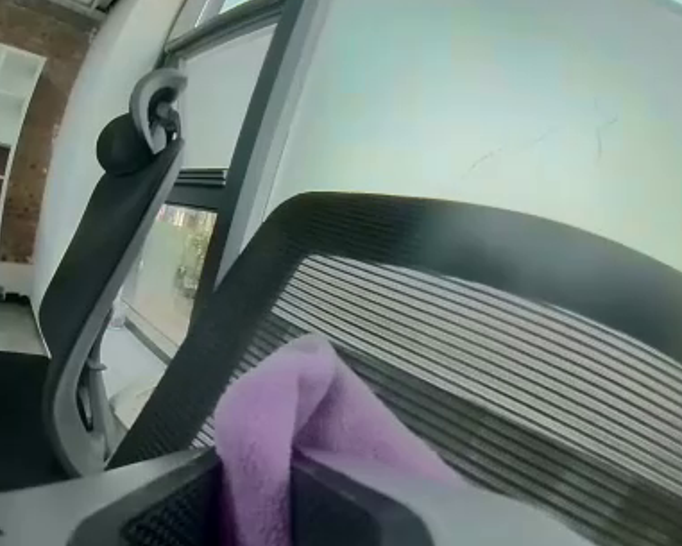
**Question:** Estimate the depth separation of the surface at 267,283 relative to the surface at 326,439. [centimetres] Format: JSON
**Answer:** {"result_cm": 7.0}

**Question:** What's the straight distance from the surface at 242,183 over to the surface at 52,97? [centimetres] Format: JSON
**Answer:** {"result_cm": 224.7}

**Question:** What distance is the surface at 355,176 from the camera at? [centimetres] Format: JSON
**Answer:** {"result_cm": 74.1}

